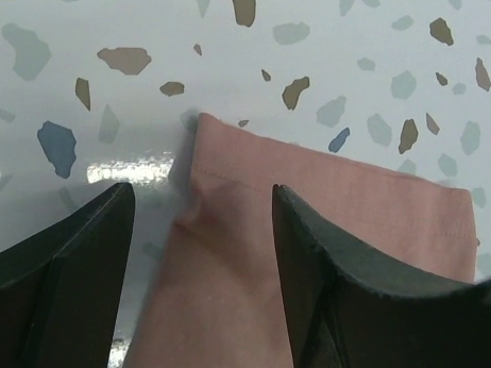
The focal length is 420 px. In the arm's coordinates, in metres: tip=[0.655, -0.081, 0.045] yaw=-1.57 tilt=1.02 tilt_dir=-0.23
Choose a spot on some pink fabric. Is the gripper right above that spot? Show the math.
Pink fabric: at (212, 319)
Spot straight below the gripper: (182, 190)
Offset right in the image ≈ 0.013 m
Offset up in the image ≈ -0.053 m
Image right, in the arm's axes = (cos(yaw), sin(yaw)) = (cos(-1.57), sin(-1.57)) = (0.001, -1.000)
Image up, in the arm's axes = (-sin(yaw), cos(yaw)) = (1.000, 0.001)
Move = offset right · image right + offset up · image up = 0.013 · (0.001, -1.000) + (-0.053) · (1.000, 0.001) = (-0.053, -0.013) m
Target = tip + move = (0.655, -0.081) + (-0.053, -0.013) = (0.602, -0.094) m
Length of the move = √((-0.053)² + (-0.013)²) = 0.055 m
Lined up (within 0.02 m)? 0.055 ≥ 0.02, so no
